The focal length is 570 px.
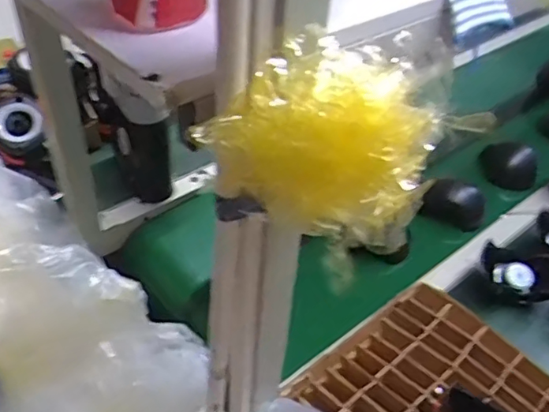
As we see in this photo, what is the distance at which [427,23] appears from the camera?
20.21 inches

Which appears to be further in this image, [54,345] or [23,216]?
[23,216]

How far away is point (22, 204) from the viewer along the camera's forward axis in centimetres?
85.8

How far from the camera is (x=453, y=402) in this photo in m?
0.615

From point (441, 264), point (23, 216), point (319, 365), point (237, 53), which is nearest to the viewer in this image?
point (237, 53)

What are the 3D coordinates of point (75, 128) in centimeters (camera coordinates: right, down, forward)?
(-27.8, -10.8, 78.8)

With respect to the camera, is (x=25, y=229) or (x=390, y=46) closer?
(x=390, y=46)

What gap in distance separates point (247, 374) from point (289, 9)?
39.3 centimetres

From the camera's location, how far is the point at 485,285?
0.901m

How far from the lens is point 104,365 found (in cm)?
67.3

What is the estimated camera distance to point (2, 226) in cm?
78.7

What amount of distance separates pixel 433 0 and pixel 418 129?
222mm

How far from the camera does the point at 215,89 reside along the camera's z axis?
0.364m

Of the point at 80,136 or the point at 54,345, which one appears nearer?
the point at 54,345

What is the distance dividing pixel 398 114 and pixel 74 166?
0.621 m

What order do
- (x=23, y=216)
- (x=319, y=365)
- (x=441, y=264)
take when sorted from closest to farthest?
(x=319, y=365), (x=23, y=216), (x=441, y=264)

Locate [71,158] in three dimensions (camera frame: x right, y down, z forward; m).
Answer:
(-0.292, -0.069, 0.813)

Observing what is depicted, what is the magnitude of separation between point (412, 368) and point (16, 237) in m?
0.573

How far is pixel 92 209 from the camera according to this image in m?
0.905

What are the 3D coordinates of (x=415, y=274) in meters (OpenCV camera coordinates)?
(0.275, 0.133, 1.105)

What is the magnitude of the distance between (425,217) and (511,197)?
0.714 ft

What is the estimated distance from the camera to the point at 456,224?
1.000 meters

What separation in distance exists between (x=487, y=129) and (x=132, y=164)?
31.15 inches
